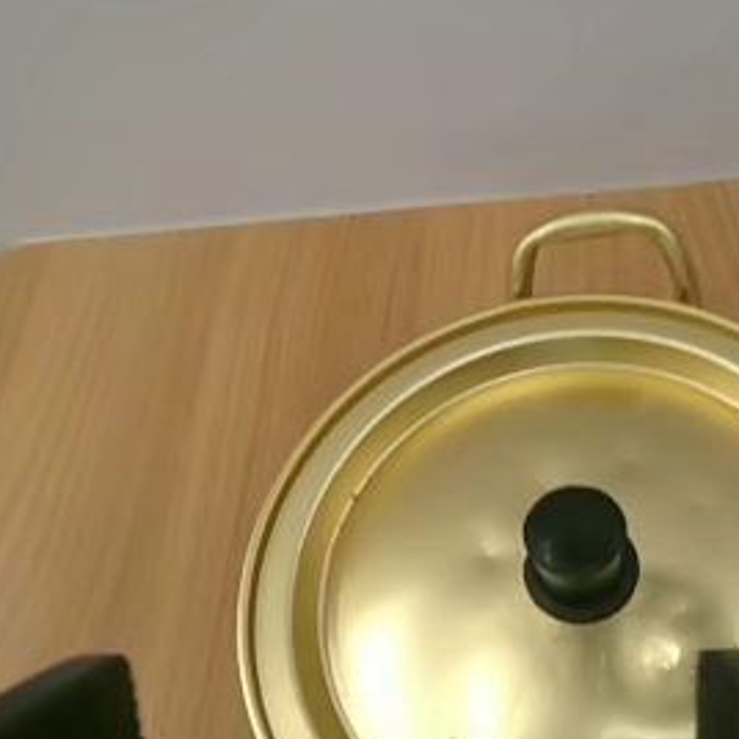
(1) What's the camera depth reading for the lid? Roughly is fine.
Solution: 25 cm
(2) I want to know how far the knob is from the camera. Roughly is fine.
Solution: 24 cm
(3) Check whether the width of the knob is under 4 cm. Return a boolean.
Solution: True
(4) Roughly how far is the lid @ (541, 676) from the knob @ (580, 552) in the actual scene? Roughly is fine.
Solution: 3 cm
